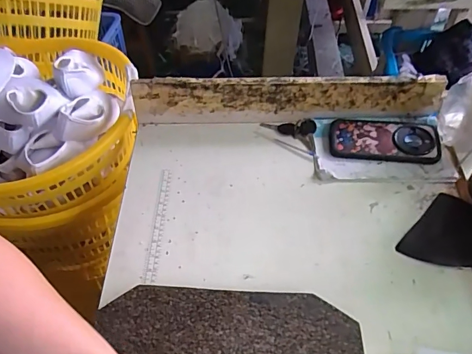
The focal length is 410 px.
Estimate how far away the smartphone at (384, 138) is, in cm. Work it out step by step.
Edge pixels: (328, 137), (440, 145)
True span parallel to the image plane: about 19.3 cm
Apparent span = sqrt((440 - 328)^2 + (145 - 137)^2) = 112 px
Depth = focal length * true span / apparent span = 410 * 19.3 / 112 = 70.7 cm
